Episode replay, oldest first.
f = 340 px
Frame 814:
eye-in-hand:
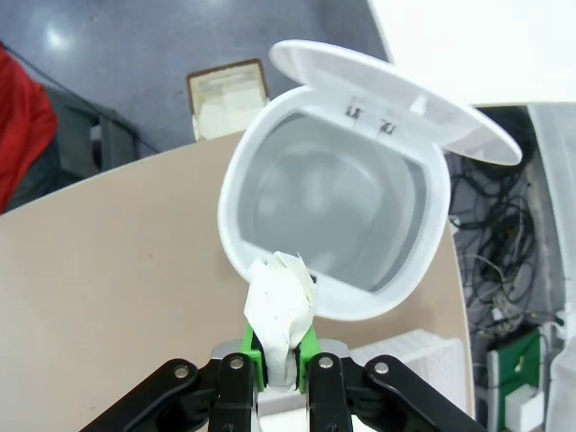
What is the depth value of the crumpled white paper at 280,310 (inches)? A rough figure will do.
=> 5 inches
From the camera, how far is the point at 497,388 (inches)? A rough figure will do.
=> 39 inches
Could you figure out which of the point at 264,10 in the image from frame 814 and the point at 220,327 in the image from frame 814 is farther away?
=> the point at 264,10 in the image from frame 814
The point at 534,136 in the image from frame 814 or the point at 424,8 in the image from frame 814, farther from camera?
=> the point at 534,136 in the image from frame 814
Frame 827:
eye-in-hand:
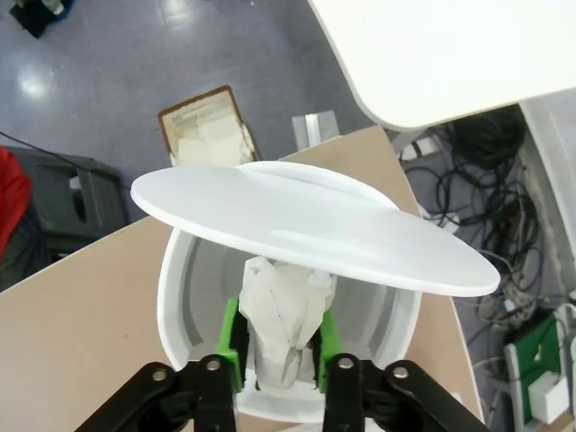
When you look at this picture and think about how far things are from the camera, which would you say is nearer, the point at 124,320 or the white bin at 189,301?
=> the white bin at 189,301
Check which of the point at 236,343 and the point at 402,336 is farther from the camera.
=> the point at 402,336
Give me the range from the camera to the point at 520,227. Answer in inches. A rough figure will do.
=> 45 inches
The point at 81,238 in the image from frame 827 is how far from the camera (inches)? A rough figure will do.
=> 32 inches
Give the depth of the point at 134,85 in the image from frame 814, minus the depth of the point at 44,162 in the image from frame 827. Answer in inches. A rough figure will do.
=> 19 inches
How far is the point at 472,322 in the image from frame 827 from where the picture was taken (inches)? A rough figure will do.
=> 45 inches
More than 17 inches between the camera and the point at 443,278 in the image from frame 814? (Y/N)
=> N
